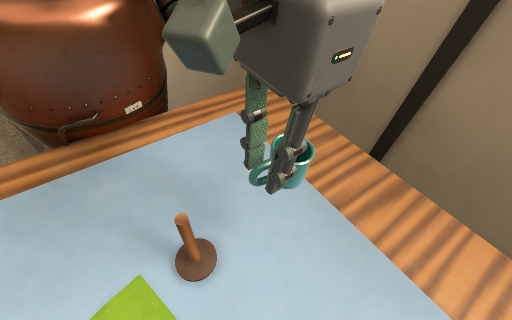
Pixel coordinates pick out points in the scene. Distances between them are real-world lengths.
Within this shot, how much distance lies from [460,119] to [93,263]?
1439mm

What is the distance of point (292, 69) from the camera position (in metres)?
0.13

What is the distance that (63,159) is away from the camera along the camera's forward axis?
51.5 cm

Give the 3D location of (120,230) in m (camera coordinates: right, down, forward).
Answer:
(-0.244, 0.127, 0.406)

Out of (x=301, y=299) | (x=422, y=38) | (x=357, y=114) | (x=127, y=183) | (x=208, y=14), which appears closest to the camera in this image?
(x=208, y=14)

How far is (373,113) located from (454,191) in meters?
0.59

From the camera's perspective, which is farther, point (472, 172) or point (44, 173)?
point (472, 172)

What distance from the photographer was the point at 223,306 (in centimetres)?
34.2

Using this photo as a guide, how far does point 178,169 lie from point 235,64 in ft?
4.84

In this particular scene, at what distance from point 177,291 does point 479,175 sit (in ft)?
4.60

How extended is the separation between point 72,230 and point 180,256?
0.20 meters

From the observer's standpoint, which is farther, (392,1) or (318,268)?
(392,1)

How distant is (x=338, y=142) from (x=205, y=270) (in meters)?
0.46

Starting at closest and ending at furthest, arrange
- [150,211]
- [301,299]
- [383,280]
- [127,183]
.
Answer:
[301,299]
[383,280]
[150,211]
[127,183]

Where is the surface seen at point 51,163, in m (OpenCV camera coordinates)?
(-0.458, 0.008, 0.506)

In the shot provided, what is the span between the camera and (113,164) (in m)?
0.50

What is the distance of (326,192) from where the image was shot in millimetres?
508

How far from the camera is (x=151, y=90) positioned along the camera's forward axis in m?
0.59

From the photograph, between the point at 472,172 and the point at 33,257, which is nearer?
the point at 33,257

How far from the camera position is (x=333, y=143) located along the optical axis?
24.27 inches

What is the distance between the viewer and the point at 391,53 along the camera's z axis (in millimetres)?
1167

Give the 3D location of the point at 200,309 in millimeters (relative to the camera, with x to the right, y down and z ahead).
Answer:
(-83, 223, 337)

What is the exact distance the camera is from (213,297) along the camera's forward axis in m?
0.35
